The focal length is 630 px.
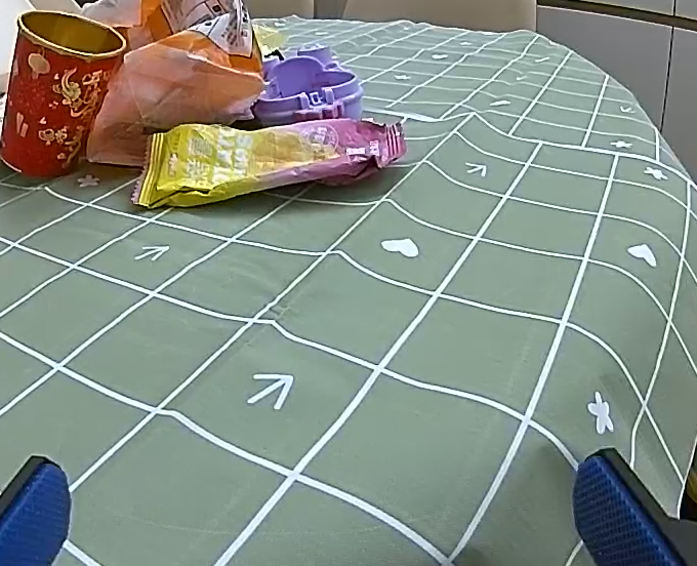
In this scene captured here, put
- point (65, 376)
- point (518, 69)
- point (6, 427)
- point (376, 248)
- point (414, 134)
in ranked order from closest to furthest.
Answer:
1. point (6, 427)
2. point (65, 376)
3. point (376, 248)
4. point (414, 134)
5. point (518, 69)

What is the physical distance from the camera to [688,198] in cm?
32.0

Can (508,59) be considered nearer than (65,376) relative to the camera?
No

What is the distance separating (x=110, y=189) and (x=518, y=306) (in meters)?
0.227

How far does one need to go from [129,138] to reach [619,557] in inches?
12.15

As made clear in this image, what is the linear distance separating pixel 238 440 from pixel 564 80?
481 mm

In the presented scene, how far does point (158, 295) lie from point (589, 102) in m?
0.385

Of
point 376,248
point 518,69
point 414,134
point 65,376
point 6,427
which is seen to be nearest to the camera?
point 6,427

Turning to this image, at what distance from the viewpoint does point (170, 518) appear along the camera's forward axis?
0.472ft

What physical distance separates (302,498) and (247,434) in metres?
0.028

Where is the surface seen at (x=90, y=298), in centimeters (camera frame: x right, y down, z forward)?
(-10.0, 0.6, 23.1)

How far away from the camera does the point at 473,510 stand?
15.6cm

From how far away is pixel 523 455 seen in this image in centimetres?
16.9

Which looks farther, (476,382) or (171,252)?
(171,252)

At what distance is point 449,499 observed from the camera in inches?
6.13

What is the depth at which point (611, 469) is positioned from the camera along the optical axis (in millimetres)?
105

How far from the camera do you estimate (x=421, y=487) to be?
0.157m

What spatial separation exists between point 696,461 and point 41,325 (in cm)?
37.8

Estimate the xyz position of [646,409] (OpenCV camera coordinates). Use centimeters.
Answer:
(11.1, 4.6, 21.2)

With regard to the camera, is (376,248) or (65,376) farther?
(376,248)

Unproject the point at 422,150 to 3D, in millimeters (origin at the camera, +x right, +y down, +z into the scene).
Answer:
(43, -76, 354)

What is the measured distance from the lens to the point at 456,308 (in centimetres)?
22.4

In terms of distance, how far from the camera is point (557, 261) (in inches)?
9.84
